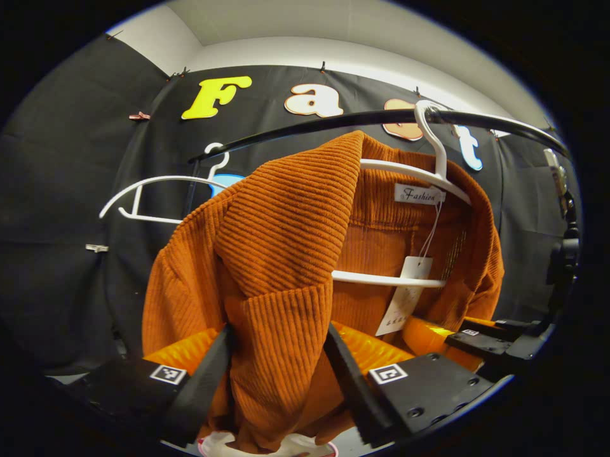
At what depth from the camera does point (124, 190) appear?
221 millimetres

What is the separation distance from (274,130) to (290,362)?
0.964 ft

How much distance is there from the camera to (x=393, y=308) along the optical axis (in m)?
0.159

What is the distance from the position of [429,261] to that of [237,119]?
32.41 inches

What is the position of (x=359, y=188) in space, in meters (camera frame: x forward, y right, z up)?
(0.140, 0.040, 0.033)

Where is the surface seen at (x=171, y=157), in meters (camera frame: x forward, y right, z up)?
(0.661, -0.538, 0.345)

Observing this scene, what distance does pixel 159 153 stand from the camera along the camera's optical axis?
658 millimetres

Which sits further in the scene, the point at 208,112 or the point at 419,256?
the point at 208,112

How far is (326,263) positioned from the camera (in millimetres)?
97

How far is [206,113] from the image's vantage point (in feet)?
2.195

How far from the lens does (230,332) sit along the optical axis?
10.2 centimetres

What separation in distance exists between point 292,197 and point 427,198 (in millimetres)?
118

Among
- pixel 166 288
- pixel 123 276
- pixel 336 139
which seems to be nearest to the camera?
pixel 166 288

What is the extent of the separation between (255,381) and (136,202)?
1.095 feet

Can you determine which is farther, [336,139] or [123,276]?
[123,276]

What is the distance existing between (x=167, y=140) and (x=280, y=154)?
52.7 centimetres

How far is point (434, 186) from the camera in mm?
145

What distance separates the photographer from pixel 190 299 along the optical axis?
0.103 meters

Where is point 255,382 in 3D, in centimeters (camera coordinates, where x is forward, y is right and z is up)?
(8.3, -2.5, -10.2)

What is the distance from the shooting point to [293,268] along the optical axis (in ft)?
0.319

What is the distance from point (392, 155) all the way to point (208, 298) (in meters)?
0.178

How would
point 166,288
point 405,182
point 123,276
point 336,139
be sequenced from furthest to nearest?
point 123,276
point 405,182
point 336,139
point 166,288

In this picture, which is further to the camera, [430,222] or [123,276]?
[123,276]
